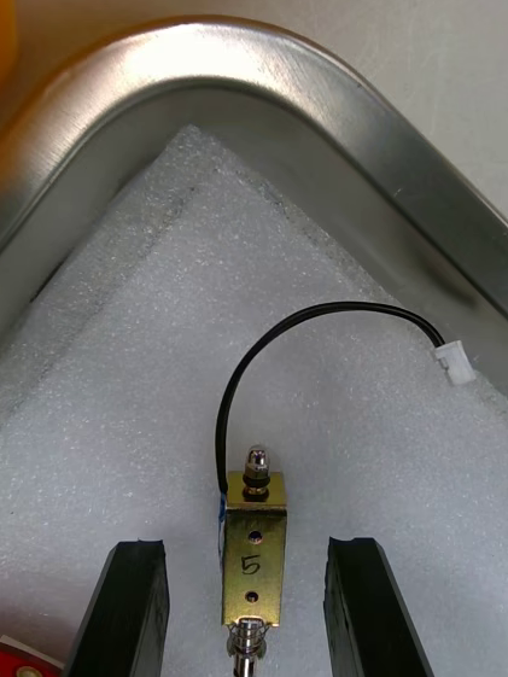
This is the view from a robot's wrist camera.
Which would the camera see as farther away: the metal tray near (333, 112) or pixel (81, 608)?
Pixel (81, 608) is further.
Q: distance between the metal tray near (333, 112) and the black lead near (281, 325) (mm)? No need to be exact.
Just about 48 mm.
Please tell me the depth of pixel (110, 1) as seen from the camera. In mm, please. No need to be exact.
The depth is 98 mm.
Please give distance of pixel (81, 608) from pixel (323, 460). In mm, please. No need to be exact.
73 mm or so.
